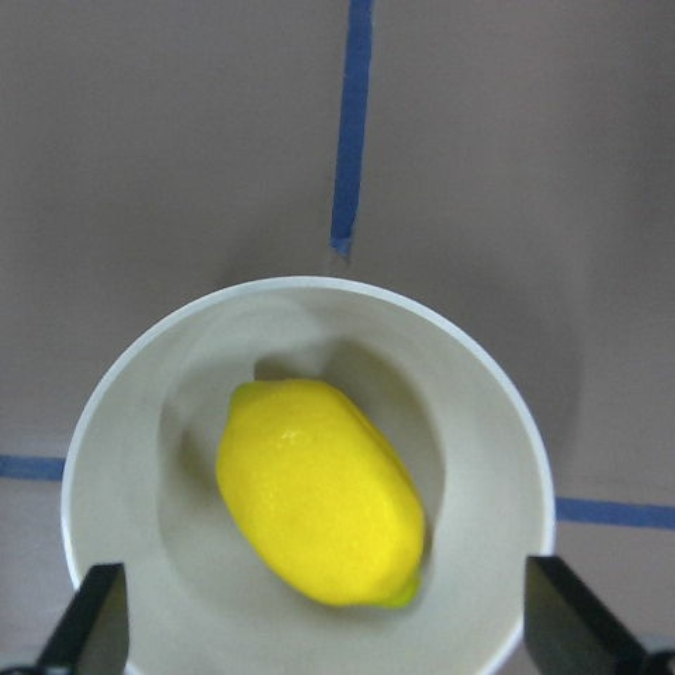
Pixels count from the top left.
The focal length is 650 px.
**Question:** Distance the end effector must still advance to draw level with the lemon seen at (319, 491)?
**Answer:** 5.1 cm

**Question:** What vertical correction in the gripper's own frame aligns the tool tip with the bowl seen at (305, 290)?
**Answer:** 6.7 cm up

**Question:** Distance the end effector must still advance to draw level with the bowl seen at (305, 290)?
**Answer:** 4.1 cm

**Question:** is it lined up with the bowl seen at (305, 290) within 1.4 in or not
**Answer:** no

